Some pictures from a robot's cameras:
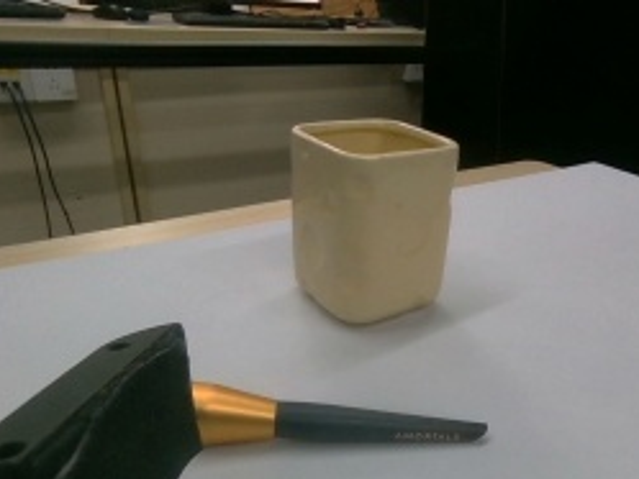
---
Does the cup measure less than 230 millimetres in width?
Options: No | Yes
Yes
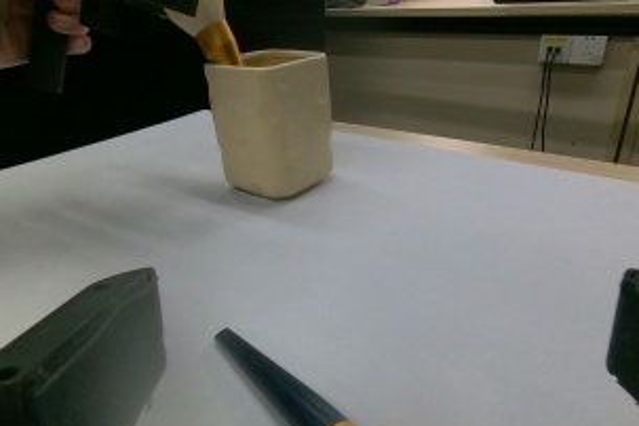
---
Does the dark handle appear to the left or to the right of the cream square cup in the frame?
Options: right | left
left
